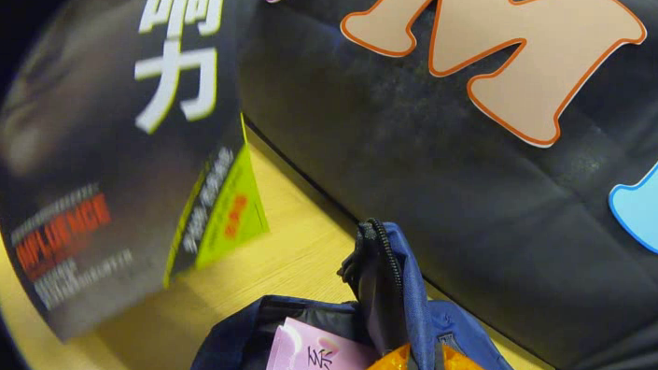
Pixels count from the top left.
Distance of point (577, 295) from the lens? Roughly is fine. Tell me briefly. Roughly 36cm from the viewpoint.
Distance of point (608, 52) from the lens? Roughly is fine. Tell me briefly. Roughly 23cm from the viewpoint.
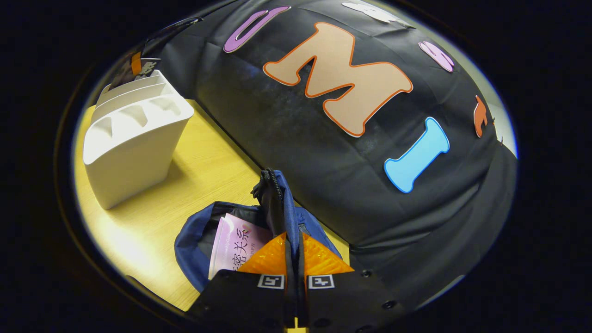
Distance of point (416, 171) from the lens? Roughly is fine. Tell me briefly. Roughly 41cm from the viewpoint.
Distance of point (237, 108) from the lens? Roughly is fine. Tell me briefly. Roughly 49cm from the viewpoint.
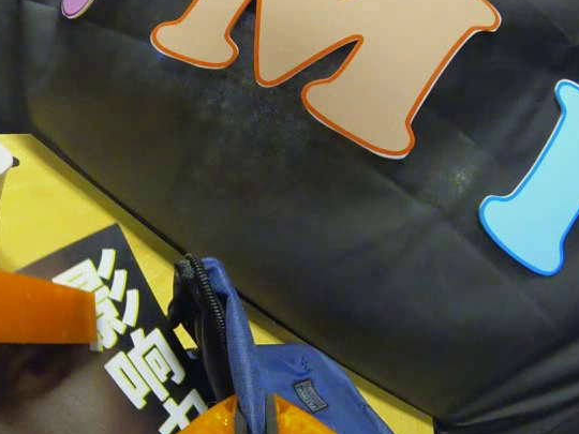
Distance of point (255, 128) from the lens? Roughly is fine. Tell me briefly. Roughly 45cm from the viewpoint.
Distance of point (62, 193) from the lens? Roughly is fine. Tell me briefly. Roughly 52cm from the viewpoint.
